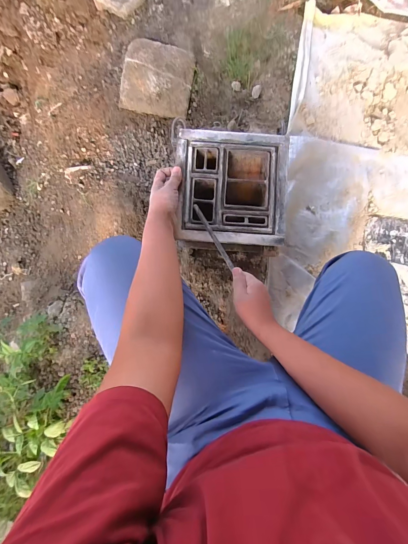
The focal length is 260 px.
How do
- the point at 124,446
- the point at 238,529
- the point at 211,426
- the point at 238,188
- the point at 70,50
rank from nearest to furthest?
the point at 238,529 → the point at 124,446 → the point at 211,426 → the point at 238,188 → the point at 70,50

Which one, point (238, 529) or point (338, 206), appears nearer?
point (238, 529)

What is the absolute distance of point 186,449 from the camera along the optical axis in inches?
14.74

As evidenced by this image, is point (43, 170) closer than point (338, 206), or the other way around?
point (338, 206)

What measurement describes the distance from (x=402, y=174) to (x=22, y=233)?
1219mm

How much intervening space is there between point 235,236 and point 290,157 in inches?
14.07

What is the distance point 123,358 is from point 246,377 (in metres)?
0.224

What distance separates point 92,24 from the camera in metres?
0.832

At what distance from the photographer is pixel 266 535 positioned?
0.586 feet

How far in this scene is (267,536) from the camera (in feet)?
0.583

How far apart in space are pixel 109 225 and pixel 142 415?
2.021 feet

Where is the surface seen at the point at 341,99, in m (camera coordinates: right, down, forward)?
(0.405, -0.509, 0.783)

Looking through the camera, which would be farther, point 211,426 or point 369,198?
point 369,198

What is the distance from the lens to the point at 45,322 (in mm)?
716

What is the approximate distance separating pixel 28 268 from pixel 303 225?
0.890 m

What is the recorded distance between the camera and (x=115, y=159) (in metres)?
0.808

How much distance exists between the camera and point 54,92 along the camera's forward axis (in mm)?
850

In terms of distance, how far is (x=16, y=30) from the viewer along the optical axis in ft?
2.919

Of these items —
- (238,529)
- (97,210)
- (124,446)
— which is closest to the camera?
(238,529)

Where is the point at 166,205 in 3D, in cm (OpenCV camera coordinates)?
(-7.2, -12.6, 50.1)

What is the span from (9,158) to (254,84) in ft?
2.940

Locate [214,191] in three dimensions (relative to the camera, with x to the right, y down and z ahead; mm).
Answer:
(23, -173, 570)

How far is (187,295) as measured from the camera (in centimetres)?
49.2
